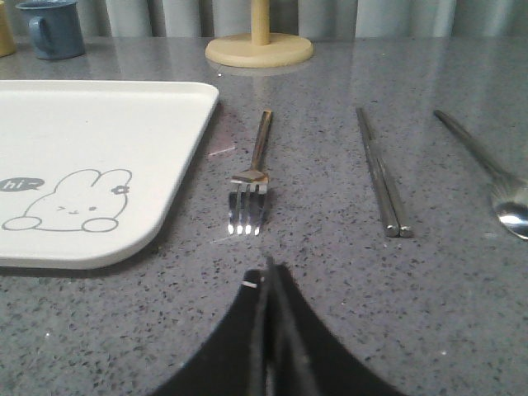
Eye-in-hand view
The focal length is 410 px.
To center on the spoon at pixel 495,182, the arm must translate right.
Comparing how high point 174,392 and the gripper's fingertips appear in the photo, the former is lower.
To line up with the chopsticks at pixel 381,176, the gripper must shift right.
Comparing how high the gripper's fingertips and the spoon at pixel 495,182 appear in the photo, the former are lower.
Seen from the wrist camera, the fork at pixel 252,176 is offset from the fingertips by 1 centimetre left.
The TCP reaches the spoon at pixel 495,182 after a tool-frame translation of 15.0 cm to the right, 2.0 cm down and 15.8 cm forward.
